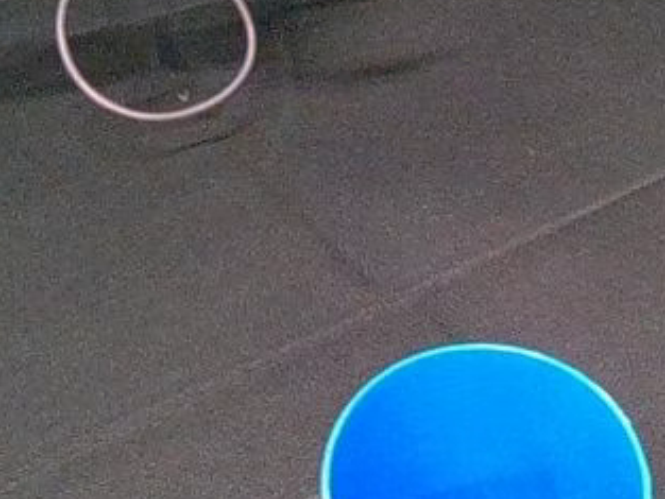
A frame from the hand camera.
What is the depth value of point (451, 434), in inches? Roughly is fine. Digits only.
7
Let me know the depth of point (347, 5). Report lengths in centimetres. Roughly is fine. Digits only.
50
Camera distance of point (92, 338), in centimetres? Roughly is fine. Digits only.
31
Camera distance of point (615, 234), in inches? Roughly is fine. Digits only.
13
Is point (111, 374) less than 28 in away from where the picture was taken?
Yes.
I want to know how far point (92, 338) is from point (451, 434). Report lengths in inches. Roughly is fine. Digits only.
7
